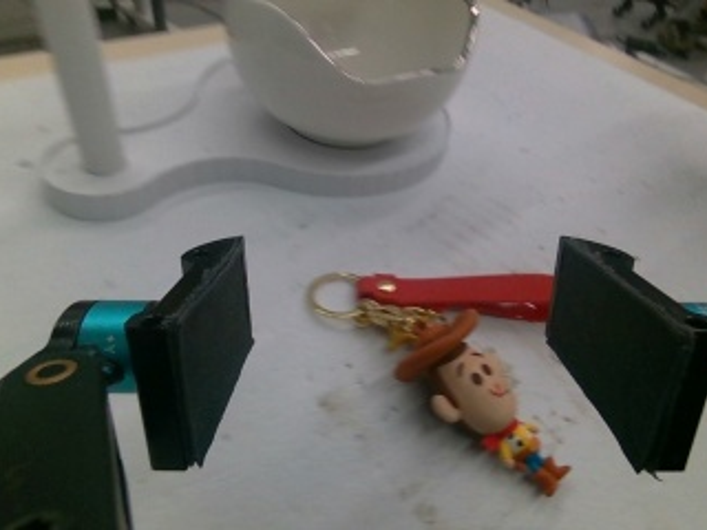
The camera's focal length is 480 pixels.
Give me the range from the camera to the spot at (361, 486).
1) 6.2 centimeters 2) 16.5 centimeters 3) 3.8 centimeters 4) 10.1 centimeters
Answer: 2)
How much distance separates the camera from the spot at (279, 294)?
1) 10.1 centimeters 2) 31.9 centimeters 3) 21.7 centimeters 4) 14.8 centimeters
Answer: 3)
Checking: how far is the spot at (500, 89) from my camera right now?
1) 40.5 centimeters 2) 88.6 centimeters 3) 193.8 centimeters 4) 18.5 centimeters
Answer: 1)
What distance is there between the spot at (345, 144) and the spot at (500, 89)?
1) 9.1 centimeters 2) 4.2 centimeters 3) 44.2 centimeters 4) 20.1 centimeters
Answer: 4)
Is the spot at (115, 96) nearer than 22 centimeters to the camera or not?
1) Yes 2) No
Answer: 2)
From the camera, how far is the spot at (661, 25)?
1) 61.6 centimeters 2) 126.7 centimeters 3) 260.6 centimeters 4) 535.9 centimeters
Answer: 3)
